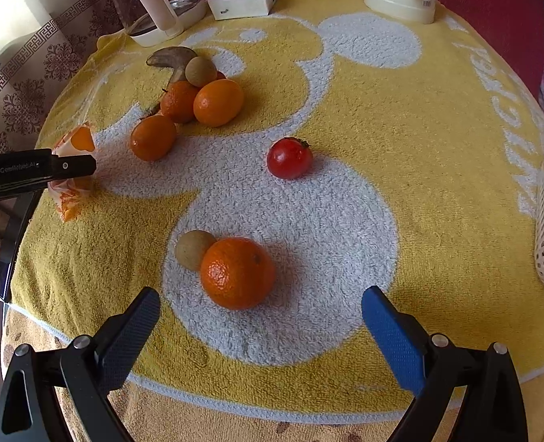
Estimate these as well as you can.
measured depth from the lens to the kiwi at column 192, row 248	13.8 cm
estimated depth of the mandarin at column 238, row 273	11.7 cm
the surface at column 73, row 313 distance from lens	15.0 cm
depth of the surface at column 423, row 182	15.2 cm
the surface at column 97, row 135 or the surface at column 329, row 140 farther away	the surface at column 97, row 135
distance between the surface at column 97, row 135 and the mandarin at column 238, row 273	25.9 cm
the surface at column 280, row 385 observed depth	11.7 cm
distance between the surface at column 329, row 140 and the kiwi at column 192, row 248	12.3 cm
